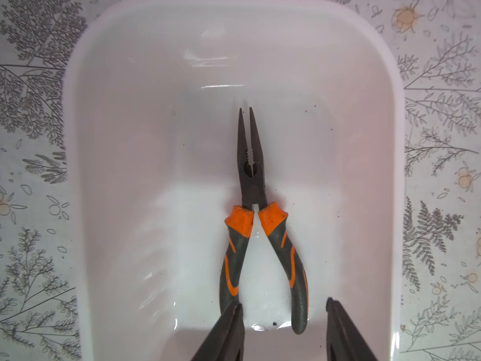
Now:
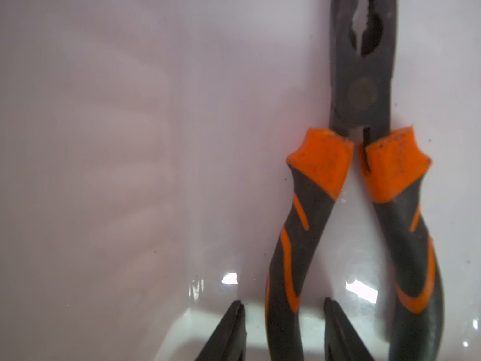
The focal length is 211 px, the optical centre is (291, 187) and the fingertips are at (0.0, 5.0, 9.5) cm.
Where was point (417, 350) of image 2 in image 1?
[296, 308]
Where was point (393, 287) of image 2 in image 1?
[284, 280]
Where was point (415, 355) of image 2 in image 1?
[293, 312]
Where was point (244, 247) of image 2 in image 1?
[202, 274]
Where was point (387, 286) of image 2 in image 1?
[281, 281]
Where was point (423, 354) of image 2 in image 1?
[296, 311]
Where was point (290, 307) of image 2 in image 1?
[231, 293]
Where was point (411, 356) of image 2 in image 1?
[294, 312]
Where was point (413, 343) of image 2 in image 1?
[294, 305]
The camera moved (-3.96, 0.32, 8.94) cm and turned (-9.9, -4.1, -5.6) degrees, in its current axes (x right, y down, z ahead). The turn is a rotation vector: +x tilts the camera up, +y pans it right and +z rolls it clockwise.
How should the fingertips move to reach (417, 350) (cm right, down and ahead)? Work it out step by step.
In image 1: (296, 308)
Lens distortion: small
Corrected for the turn = (296, 308) rotated by (9.9, 4.1, 5.6) degrees = (301, 264)
Disparity in x = 301 - 417 = -116 px
Pixels from centre = 301 - 291 = 10 px
Depth = (focal length * move right - pixels from centre * move ahead) / disparity = (211 * (-3.96) - 10 * 8.94) / (-116) = (-835.56 - 89.4) / (-116) = -924.96 / (-116) = 8.0 cm
Right of the camera: about 4.8 cm
Down from the camera: about 5.8 cm
From the fingertips = (right, down, depth) - fingertips = (4.8, 5.8, 8.0) - (0.0, 5.0, 9.5) = (4.8, 0.8, -1.5) cm
Between the fingers? maybe
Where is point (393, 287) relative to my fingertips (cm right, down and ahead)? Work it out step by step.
In image 1: (284, 280)
Lens distortion: small
Corrected for the turn = (284, 280) rotated by (9.9, 4.1, 5.6) degrees = (292, 239)
Disparity in x = 292 - 393 = -101 px
Pixels from centre = 292 - 291 = 1 px
Depth = (focal length * move right - pixels from centre * move ahead) / disparity = (211 * (-3.96) - 1 * 8.94) / (-101) = (-835.56 - 8.94) / (-101) = -844.5 / (-101) = 8.4 cm
Right of the camera: about 4.1 cm
Down from the camera: about 3.7 cm
From the fingertips = (right, down, depth) - fingertips = (4.1, 3.7, 8.4) - (0.0, 5.0, 9.5) = (4.1, -1.3, -1.1) cm
Between the fingers? maybe
